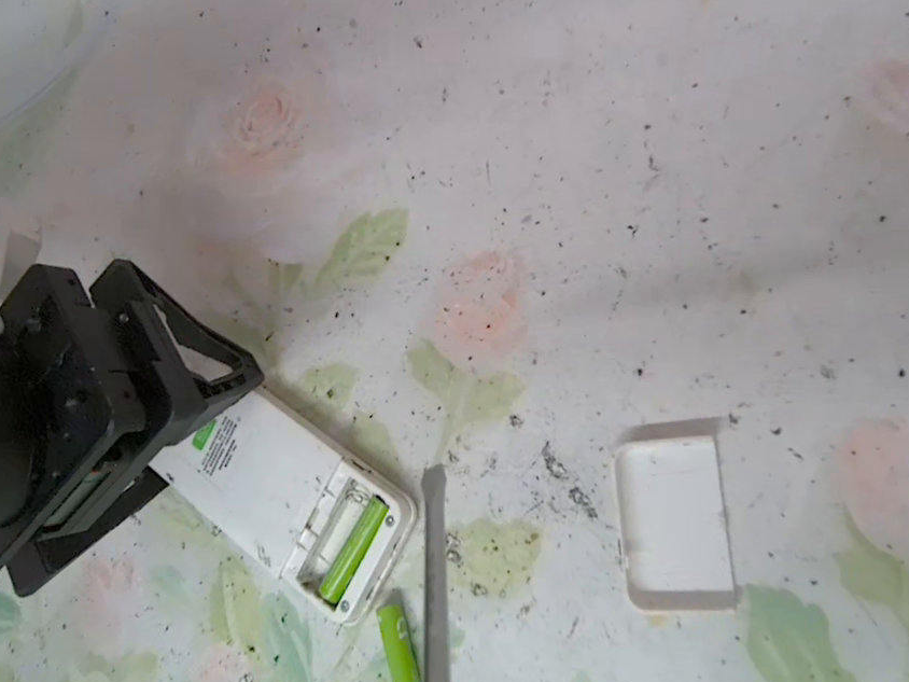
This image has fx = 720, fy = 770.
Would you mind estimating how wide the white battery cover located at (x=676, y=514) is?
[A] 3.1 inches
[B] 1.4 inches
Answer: B
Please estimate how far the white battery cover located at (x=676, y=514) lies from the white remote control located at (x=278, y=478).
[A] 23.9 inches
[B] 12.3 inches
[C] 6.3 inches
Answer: C
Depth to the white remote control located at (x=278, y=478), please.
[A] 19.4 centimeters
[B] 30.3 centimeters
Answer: B
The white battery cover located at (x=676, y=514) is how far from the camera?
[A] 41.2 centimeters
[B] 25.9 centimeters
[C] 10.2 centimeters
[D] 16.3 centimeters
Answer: B
